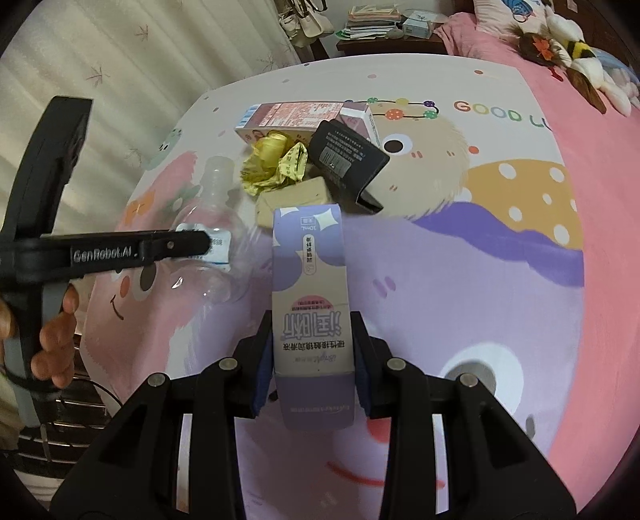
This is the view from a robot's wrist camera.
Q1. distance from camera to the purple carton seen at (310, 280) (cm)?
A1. approximately 10.9 centimetres

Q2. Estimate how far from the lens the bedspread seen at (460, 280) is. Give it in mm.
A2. approximately 142 millimetres

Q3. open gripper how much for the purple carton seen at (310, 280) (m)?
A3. approximately 0.033 metres

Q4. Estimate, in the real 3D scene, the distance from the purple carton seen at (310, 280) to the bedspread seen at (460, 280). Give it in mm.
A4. approximately 104 millimetres

